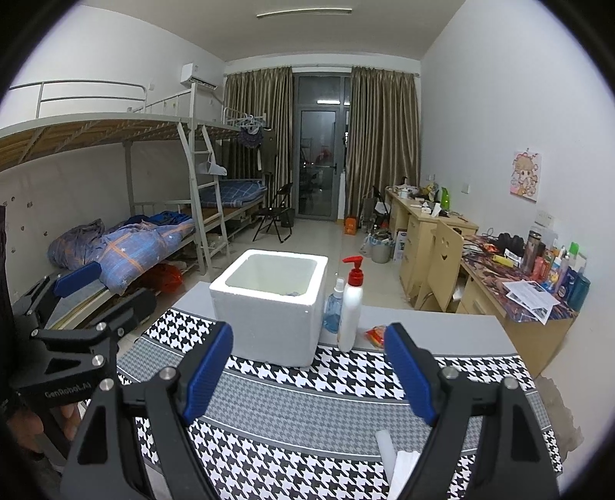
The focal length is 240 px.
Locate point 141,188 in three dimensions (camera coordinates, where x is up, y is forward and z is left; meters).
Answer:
(0.863, 2.169, 1.955)

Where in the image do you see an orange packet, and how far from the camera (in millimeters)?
[375, 333], 481 millimeters

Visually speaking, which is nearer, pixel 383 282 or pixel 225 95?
pixel 383 282

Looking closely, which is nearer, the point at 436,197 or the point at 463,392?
the point at 463,392

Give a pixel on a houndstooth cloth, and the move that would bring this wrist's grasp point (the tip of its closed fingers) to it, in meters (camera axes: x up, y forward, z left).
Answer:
(308, 408), offset (-0.204, 0.206, 0.001)

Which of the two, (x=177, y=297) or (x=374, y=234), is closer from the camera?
(x=177, y=297)

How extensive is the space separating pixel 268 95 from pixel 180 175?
1.966 metres

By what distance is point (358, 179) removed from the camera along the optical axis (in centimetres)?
354.3

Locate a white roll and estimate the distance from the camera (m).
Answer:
(384, 446), 0.254 m

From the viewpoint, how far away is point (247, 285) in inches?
18.94

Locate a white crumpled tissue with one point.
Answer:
[404,469]

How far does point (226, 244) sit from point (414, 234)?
1771 millimetres

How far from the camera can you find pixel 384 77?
109.41 inches

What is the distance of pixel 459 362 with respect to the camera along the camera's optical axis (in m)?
0.405

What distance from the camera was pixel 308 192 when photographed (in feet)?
13.113

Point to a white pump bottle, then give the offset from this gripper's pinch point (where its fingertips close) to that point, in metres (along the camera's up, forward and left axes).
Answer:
(352, 308), offset (-0.046, 0.283, -0.078)

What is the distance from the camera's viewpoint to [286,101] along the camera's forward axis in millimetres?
3207

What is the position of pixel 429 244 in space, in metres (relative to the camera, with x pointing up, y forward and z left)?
(0.142, 1.721, -0.979)

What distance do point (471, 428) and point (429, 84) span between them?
387.4 cm

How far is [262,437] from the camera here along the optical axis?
0.912 feet

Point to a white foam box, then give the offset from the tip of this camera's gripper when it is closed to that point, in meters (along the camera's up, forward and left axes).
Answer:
[269,308], offset (-0.034, 0.223, 0.060)

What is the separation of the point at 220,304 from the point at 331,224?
3.718 m

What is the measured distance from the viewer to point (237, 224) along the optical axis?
3271 millimetres
